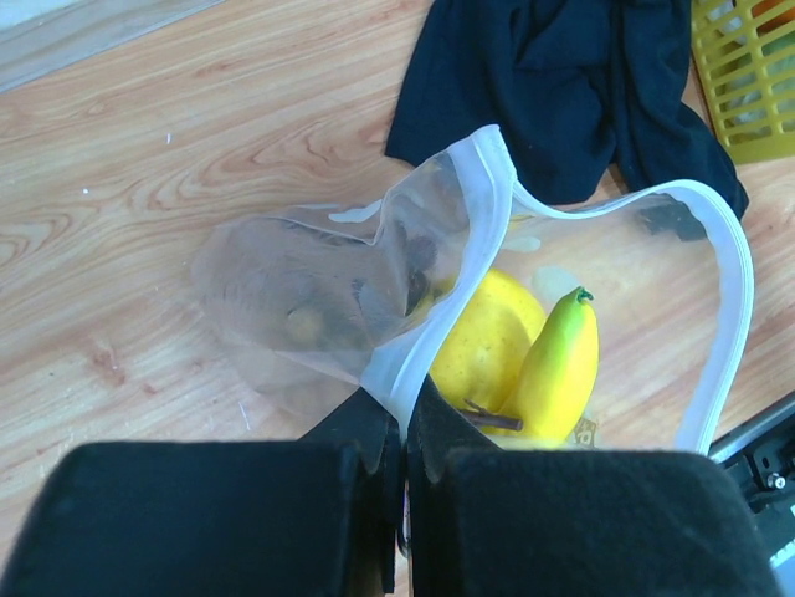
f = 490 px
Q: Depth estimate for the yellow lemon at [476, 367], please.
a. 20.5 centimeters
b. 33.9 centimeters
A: a
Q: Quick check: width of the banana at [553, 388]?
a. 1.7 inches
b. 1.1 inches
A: b
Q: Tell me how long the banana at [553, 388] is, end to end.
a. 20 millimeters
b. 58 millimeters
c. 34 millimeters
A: b
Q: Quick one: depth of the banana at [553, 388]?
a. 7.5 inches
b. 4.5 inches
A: a
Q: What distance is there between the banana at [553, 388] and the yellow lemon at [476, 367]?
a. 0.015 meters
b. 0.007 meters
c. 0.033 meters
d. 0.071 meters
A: c
